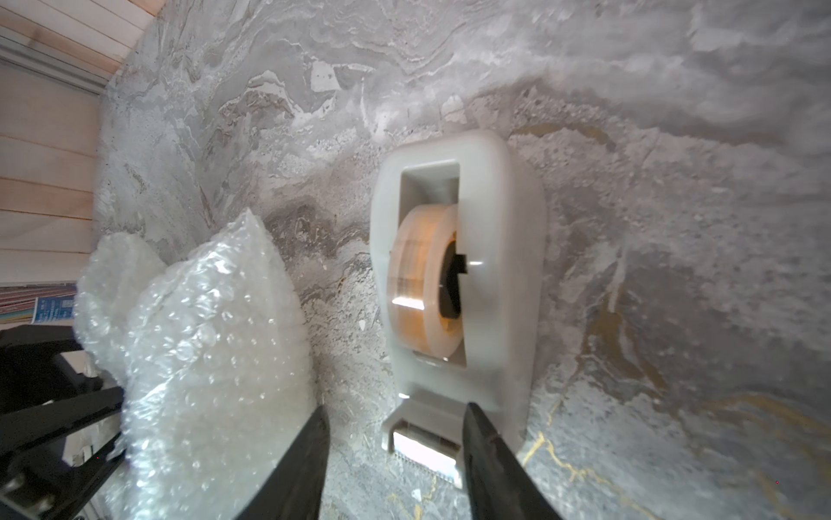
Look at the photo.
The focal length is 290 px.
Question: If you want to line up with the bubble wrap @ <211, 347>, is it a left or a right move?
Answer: Left for the bubble wrap @ <211, 347>.

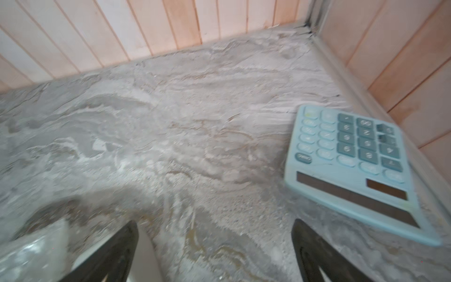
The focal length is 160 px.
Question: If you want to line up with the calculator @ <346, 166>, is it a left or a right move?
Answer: Right for the calculator @ <346, 166>.

